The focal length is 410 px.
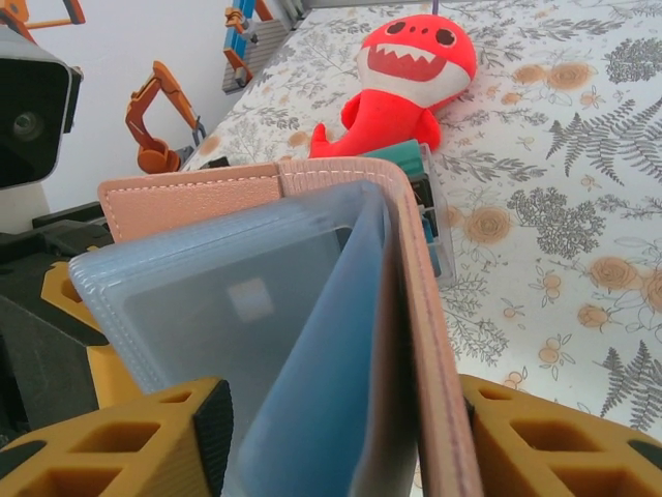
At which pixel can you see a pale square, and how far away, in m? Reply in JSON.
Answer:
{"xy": [251, 298], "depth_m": 0.097}

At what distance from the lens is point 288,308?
100mm

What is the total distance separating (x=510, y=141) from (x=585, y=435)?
40.4 centimetres

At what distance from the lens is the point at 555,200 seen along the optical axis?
36.3 centimetres

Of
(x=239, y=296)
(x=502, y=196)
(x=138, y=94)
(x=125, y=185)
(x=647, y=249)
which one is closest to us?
(x=239, y=296)

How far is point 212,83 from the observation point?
74.5 centimetres

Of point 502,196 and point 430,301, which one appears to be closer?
point 430,301

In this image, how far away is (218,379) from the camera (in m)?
0.087

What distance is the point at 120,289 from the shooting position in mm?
88

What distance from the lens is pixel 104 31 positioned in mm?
594

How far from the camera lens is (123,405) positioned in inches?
2.99

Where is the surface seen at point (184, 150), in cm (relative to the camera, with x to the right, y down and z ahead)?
(-27.0, -17.8, 74.5)

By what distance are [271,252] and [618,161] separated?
0.383 meters

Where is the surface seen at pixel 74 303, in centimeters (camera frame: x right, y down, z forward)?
(-7.4, 1.6, 11.7)

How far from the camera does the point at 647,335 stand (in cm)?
28.5

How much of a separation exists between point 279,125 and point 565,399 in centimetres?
49.3

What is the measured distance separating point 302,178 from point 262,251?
0.023 m

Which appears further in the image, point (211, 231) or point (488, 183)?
point (488, 183)
